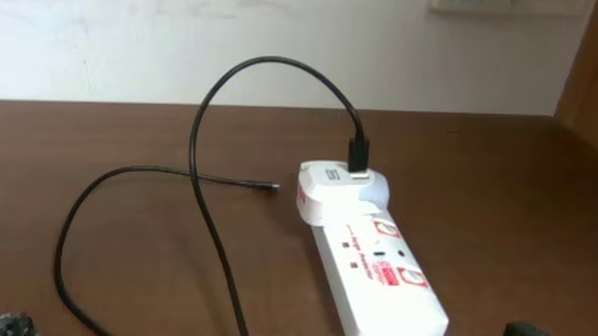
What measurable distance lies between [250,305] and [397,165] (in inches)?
10.64

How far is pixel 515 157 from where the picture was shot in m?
0.59

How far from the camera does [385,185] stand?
1.257 ft

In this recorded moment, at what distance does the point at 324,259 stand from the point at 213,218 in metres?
0.11

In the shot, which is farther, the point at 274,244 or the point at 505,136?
the point at 505,136

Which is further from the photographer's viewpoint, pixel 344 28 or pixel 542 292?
pixel 344 28

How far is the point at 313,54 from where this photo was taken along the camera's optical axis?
61.1cm

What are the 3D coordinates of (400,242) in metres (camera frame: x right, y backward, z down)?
(0.078, -0.378, 0.057)

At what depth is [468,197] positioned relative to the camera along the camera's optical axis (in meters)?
0.49

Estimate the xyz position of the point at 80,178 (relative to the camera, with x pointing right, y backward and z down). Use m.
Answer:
(-0.203, -0.435, 0.010)

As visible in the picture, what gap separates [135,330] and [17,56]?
403 mm

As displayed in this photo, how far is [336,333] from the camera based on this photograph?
0.32 meters

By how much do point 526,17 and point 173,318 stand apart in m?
0.59

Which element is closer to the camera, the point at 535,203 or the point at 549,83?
the point at 535,203

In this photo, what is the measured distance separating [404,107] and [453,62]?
3.38 inches

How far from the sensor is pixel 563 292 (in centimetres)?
38.2

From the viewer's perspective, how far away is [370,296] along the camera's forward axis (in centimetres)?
31.5

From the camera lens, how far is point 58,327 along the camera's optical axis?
0.953 ft

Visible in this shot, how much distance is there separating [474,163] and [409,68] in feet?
0.53

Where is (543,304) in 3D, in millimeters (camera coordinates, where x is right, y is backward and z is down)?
(182, -367, 101)

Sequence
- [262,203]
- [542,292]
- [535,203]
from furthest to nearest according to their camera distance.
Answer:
[535,203]
[262,203]
[542,292]

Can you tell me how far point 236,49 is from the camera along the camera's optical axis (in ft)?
1.93

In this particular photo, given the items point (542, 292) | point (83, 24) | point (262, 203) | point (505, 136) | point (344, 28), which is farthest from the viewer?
point (505, 136)
